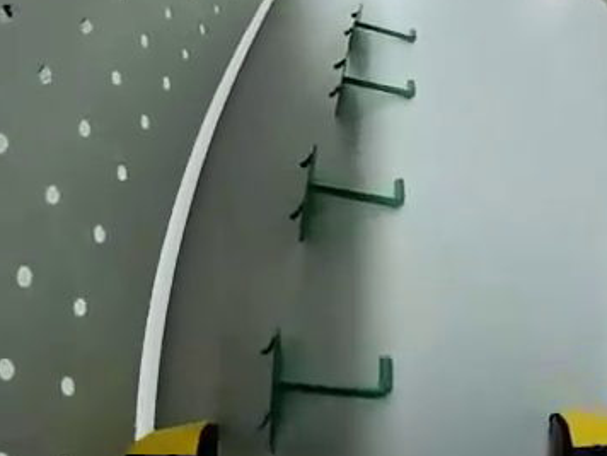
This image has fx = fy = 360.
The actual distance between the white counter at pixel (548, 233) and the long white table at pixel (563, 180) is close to 3.5 centimetres.
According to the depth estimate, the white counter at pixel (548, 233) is 13.1 centimetres from the camera.
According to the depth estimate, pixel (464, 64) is 19.4 centimetres from the camera.
